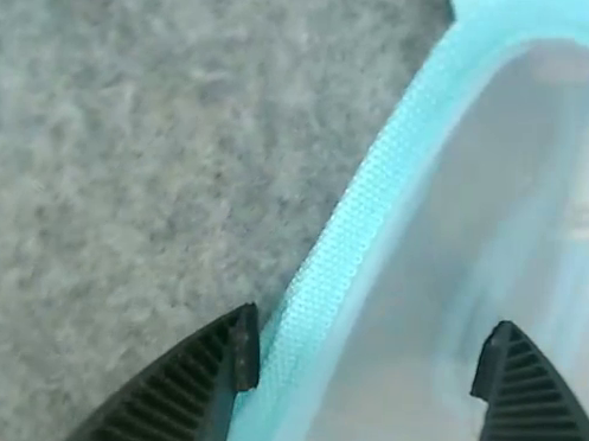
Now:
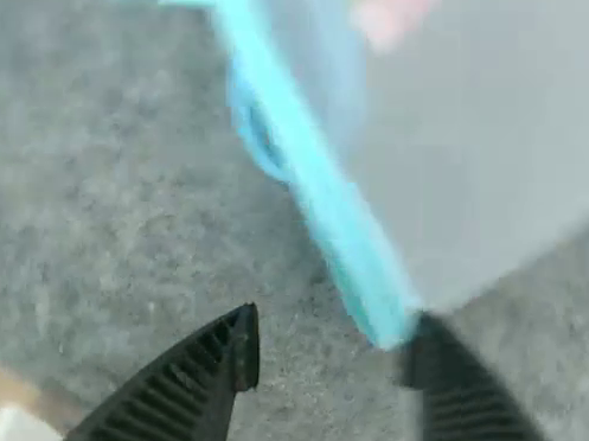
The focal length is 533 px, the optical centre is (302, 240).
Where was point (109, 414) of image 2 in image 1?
on the gripper
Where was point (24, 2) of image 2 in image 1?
[281, 133]
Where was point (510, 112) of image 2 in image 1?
out of view
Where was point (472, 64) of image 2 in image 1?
out of view
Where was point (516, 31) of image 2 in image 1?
out of view
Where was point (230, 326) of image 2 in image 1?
on the gripper
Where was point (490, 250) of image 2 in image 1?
out of view
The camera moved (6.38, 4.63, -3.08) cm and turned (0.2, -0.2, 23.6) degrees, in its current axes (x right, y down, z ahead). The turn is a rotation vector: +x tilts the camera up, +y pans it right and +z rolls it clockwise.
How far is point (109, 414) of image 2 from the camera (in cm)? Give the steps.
In image 1: it moves with the camera, so can't triangulate
Depth ≈ 9.2 cm
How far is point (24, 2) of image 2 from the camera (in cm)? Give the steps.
In image 1: (281, 133)
Lens distortion: small
Without the rotation = (281, 133) rotated by (-0.2, 0.2, -23.6) degrees = (242, 152)
Shift in x = 242 − 24 = 218 px
Pixels from centre = 242 − 302 = -60 px
Depth = (focal length × move right − pixels from centre × move ahead) ÷ shift = (533 × 6.38 − (-60) × (-3.08)) ÷ 218 = (3400.54 − 184.8) ÷ 218 = 3215.74 ÷ 218 = 14.8 cm
